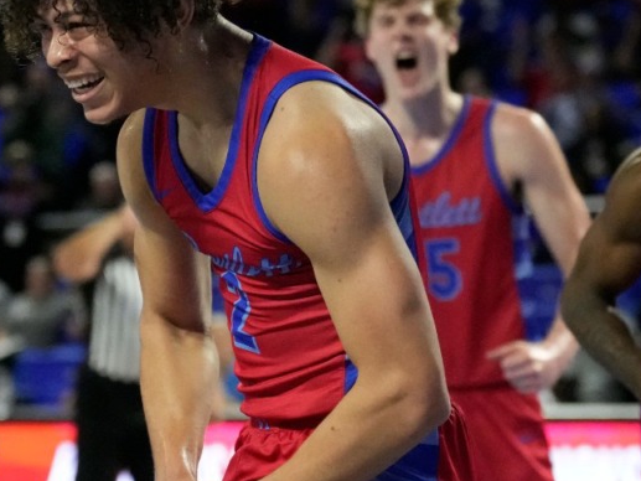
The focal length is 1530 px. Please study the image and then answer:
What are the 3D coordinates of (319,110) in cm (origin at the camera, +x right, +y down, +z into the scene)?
(0, -21, 243)

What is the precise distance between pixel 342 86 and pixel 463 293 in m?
2.16

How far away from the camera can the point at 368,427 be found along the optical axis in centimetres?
237

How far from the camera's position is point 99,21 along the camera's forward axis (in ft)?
8.05

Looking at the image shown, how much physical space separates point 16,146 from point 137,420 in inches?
218

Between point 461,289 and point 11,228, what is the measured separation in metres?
6.90

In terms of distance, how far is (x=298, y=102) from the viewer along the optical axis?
2464 mm

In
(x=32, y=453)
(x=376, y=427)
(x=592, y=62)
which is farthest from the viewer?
(x=592, y=62)

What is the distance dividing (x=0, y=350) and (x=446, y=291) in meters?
5.97

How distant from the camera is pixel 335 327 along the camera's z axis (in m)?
2.56

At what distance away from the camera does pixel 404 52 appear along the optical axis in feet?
16.1

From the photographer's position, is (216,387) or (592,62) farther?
(592,62)

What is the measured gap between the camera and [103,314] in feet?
21.1

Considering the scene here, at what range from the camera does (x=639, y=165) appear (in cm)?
351

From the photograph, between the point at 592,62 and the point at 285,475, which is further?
the point at 592,62

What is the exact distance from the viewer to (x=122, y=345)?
637 cm

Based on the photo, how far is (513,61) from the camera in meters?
11.2

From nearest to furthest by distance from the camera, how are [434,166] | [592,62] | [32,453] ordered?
[434,166], [32,453], [592,62]

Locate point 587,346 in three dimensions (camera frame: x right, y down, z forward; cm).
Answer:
(63, 25, 361)

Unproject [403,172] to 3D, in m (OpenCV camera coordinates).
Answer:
(0.14, -0.11, 2.57)

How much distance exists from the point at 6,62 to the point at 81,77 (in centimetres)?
1088

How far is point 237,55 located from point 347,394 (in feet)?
2.07
